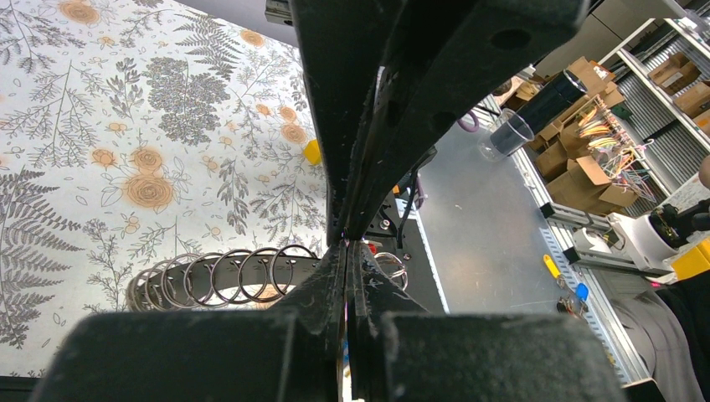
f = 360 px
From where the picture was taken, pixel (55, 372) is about 30 mm away.
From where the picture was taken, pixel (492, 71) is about 80 mm away.
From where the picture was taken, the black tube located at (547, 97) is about 752 mm away.
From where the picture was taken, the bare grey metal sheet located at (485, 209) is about 674 mm away.
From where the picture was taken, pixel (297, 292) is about 90 mm away.
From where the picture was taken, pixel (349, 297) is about 88 mm away.
